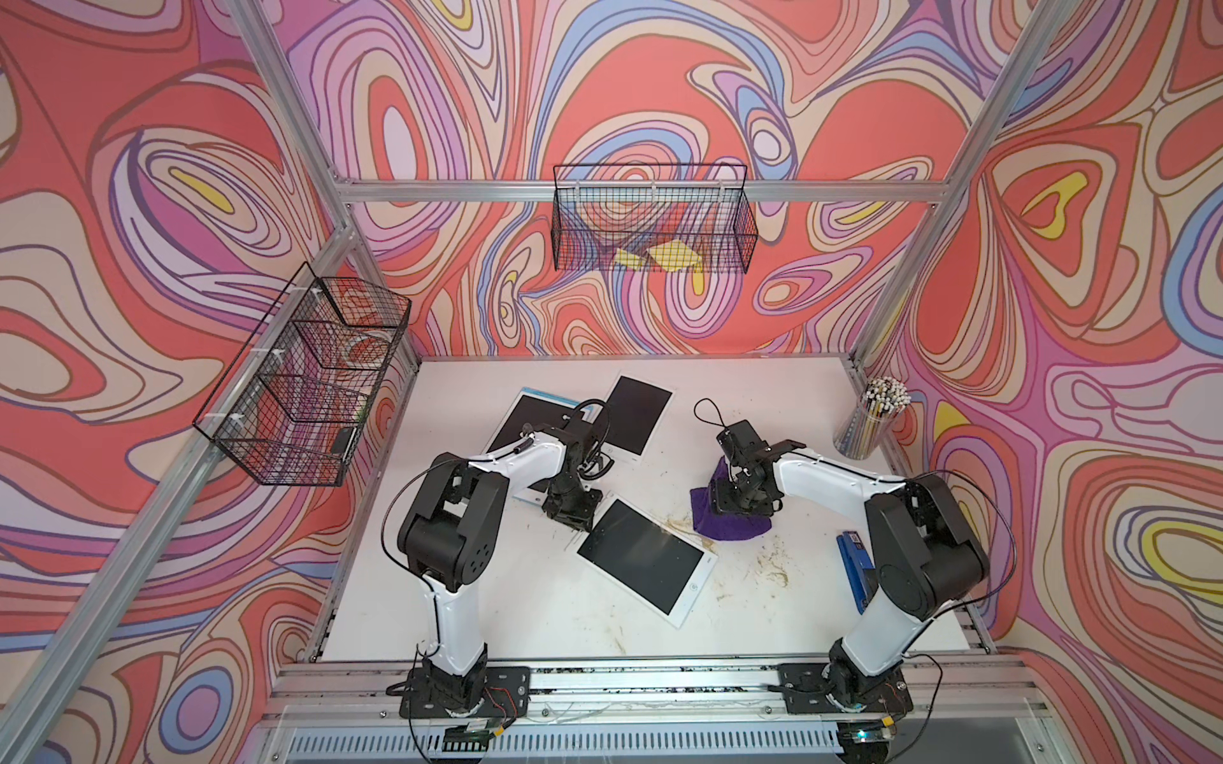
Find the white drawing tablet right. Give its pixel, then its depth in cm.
(661, 568), 88.3 cm
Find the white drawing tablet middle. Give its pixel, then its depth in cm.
(634, 407), 113.4 cm
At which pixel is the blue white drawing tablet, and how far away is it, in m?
(544, 409), 1.127 m
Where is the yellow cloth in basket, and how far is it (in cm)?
(674, 255), 92.6 cm
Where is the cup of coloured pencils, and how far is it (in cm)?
(862, 428), 97.0 cm
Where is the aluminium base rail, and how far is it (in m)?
(661, 713), 0.739 m
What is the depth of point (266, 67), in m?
0.735
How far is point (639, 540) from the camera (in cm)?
92.2
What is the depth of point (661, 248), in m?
0.919
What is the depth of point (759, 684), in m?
0.777
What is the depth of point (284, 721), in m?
0.730
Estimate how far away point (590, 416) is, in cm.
110.6
